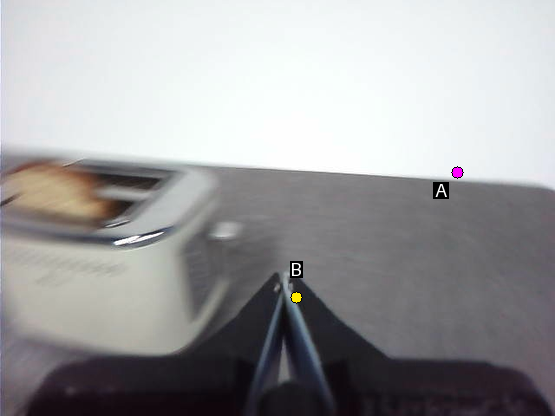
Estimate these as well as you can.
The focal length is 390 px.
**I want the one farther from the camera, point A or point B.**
point A

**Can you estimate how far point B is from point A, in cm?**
74.4

